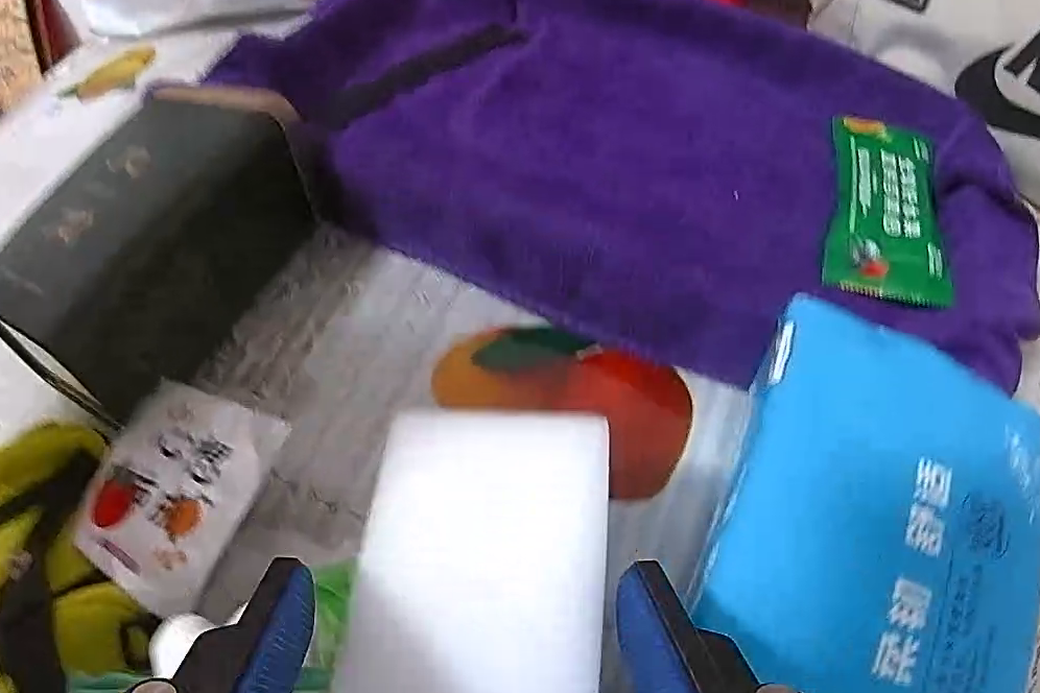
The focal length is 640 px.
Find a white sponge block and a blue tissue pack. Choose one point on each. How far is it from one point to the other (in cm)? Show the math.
White sponge block: at (472, 652), depth ≈ 10.7 cm
Blue tissue pack: at (872, 567), depth ≈ 10.7 cm
Difference in the image plane ≈ 8.1 cm
Depth difference = 10.7 − 10.7 = 0.0 cm
Distance = √(difference in the image plane² + depth difference²) = √(8.1² + 0.0²) = 8.1 cm
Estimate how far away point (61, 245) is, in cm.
17.3
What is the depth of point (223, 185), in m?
0.190
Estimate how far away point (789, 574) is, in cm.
11.1
